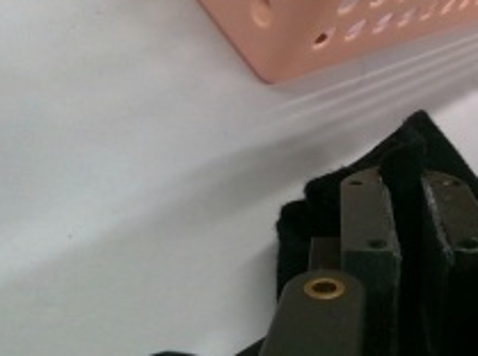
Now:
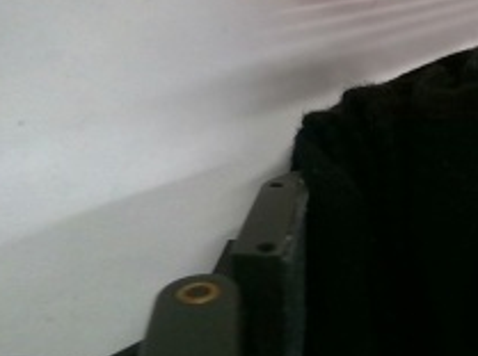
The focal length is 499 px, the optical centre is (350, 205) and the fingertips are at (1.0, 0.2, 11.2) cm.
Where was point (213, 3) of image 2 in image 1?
[216, 113]
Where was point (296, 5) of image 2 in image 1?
[287, 100]
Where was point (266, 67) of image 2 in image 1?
[263, 157]
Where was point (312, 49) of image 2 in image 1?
[303, 134]
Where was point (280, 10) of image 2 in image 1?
[273, 107]
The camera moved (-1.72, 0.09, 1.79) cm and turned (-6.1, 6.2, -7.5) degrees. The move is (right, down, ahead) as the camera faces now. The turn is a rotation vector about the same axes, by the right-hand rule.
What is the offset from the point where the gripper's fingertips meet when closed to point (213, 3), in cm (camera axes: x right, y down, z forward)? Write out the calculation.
In image 1: (216, 113)
Lens distortion: small
Without the rotation = (216, 113) rotated by (6.1, -6.2, 7.5) degrees = (169, 31)
Disparity in x = 169 - 213 = -44 px
Pixels from centre = 169 - 350 = -181 px
Depth = (focal length · move right - pixels from centre · move ahead) / disparity = (499 · (-1.72) - (-181) · 1.79) / (-44) = (-858.28 - (-323.99)) / (-44) = -534.29 / (-44) = 12.1 cm
Right of the camera = (x - centre x) · depth / focal length = (213 - 350) · 12.1 / 499 = -3.3 cm
Down from the camera = (y - centre y) · depth / focal length = (3 - 205) · 12.1 / 499 = -4.9 cm
Offset = (right, down, depth) - fingertips = (-3.3, -4.9, 12.1) - (1.0, 0.2, 11.2) = (-4.3, -5.1, 0.9) cm
Would closing now pinch that exact spot? no
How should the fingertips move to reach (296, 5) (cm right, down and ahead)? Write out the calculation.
In image 1: (287, 100)
Lens distortion: small
Without the rotation = (287, 100) rotated by (6.1, -6.2, 7.5) degrees = (247, 29)
Disparity in x = 247 - 296 = -49 px
Pixels from centre = 247 - 350 = -103 px
Depth = (focal length · move right - pixels from centre · move ahead) / disparity = (499 · (-1.72) - (-103) · 1.79) / (-49) = (-858.28 - (-184.37)) / (-49) = -673.91 / (-49) = 13.8 cm
Right of the camera = (x - centre x) · depth / focal length = (296 - 350) · 13.8 / 499 = -1.5 cm
Down from the camera = (y - centre y) · depth / focal length = (5 - 205) · 13.8 / 499 = -5.5 cm
Offset = (right, down, depth) - fingertips = (-1.5, -5.5, 13.8) - (1.0, 0.2, 11.2) = (-2.5, -5.7, 2.6) cm
Would closing now pinch that exact spot? no
